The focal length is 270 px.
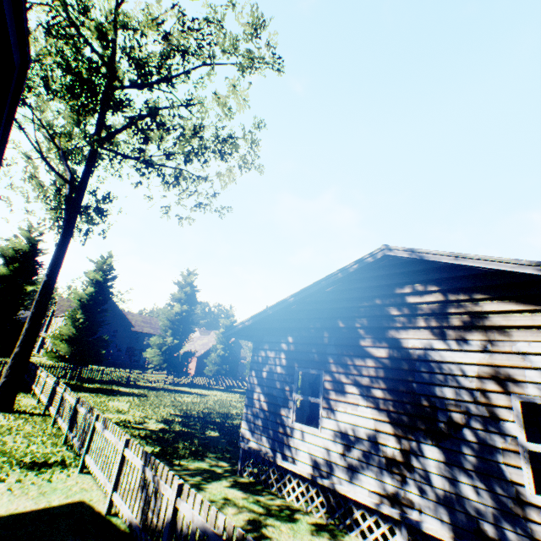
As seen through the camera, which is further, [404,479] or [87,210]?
[87,210]

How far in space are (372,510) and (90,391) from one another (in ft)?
67.3

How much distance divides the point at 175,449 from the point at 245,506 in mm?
4388

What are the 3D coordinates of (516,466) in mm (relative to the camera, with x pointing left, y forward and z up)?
(-4156, 4578, -3312)

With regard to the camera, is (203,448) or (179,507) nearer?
(179,507)

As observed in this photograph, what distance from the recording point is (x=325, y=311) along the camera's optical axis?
8211mm

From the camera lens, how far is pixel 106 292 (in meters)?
27.5

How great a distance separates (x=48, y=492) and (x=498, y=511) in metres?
9.09

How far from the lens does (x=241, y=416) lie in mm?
17094

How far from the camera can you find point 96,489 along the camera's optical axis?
6.57 meters

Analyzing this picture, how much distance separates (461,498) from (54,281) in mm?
17200

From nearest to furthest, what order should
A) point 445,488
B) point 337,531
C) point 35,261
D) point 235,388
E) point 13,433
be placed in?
point 445,488 → point 337,531 → point 13,433 → point 35,261 → point 235,388

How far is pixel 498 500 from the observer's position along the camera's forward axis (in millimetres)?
4590

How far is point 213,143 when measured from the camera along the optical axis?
59.0 feet

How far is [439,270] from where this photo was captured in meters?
6.39

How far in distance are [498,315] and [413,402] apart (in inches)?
97.8

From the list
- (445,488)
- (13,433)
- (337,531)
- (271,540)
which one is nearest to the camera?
(445,488)

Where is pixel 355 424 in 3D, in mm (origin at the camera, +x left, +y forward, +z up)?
(-2065, 6574, -3749)

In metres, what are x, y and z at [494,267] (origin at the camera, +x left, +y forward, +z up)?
(-4.35, 5.24, 0.06)

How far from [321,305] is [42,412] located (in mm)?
13777

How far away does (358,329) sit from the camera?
7.30 metres

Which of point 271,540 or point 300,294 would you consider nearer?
point 271,540

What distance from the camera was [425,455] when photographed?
5.46 m
